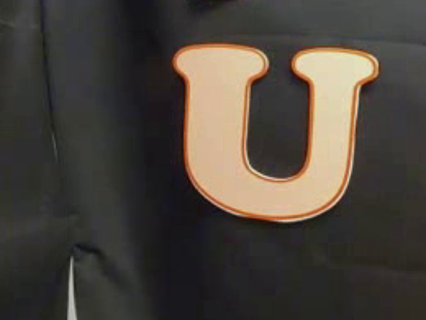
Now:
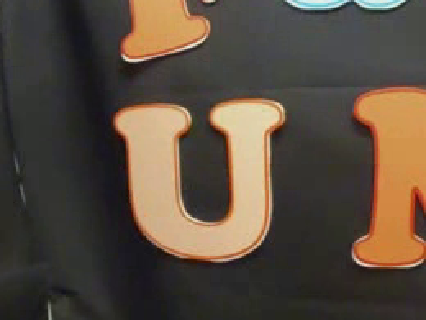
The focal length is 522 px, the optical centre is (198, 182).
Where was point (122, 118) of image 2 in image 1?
[184, 57]
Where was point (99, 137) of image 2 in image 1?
[143, 78]
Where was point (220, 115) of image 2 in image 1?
[305, 62]
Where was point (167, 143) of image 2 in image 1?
[238, 88]
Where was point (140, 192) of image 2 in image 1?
[196, 140]
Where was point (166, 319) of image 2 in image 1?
[203, 285]
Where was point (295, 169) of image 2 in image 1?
[381, 128]
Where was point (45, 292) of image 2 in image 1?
[69, 250]
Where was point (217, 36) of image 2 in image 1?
out of view
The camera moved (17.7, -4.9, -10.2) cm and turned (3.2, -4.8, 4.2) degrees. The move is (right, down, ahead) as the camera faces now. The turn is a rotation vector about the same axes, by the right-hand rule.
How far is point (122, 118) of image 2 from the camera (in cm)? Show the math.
Match in image 1: (184, 57)
Lens distortion: too large to triangulate
Depth by eye ~ 97.3 cm
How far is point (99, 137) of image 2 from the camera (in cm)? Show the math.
Match in image 1: (143, 78)
Lens distortion: too large to triangulate
Depth by eye ~ 103.1 cm
